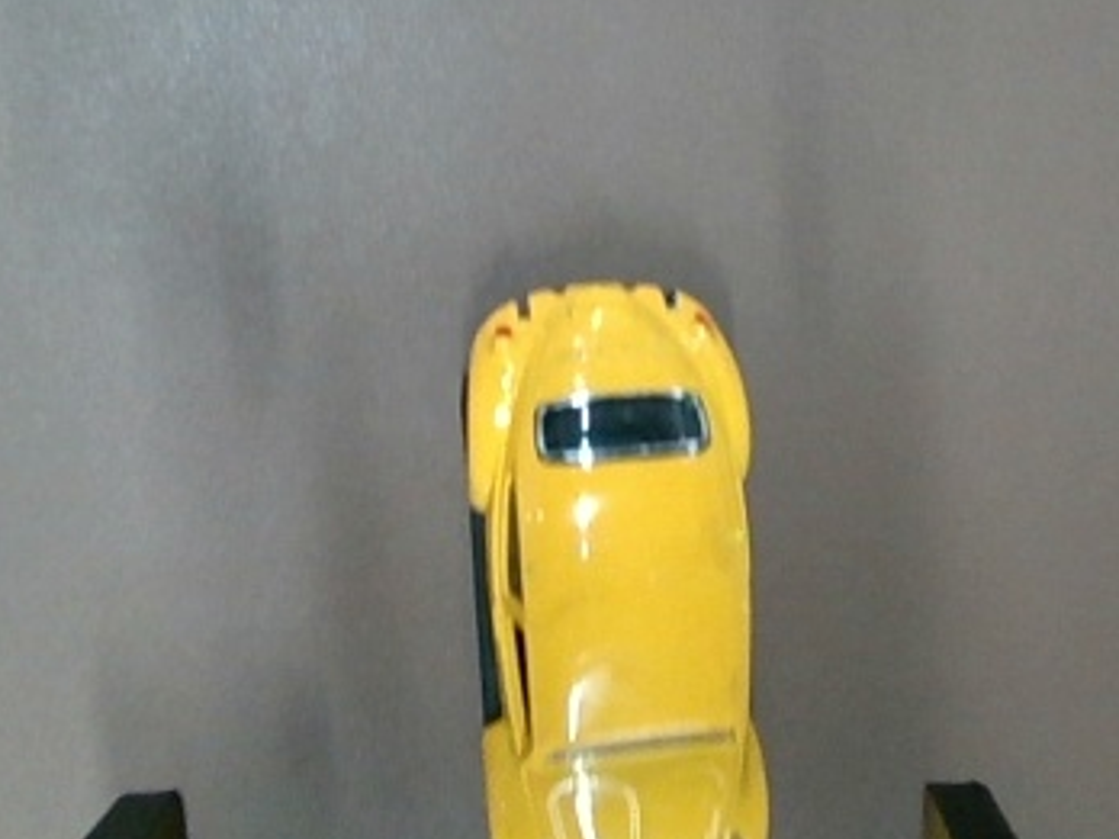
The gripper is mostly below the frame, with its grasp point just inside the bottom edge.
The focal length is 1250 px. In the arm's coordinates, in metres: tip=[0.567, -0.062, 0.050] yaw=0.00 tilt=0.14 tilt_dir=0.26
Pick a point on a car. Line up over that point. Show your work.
Car: pixel (615, 599)
Spot straight below the gripper: (546, 721)
Gap right in the picture ≈ 0.011 m
Gap up in the picture ≈ 0.019 m
Picture right, in the arm's axes = (cos(yaw), sin(yaw)) = (cos(0.00), sin(0.00)) = (1.000, 0.000)
Picture up, in the arm's axes = (-sin(yaw), cos(yaw)) = (0.000, 1.000)
Move = gap right × picture right + gap up × picture up = 0.011 × (1.000, 0.000) + 0.019 × (0.000, 1.000) = (0.011, 0.019) m
Goal = tip + move = (0.567, -0.062) + (0.011, 0.019) = (0.578, -0.043) m
Length of the move = √(0.011² + 0.019²) = 0.022 m
Lined up before the move (within 0.02 m)? 0.022 ≥ 0.02, so no
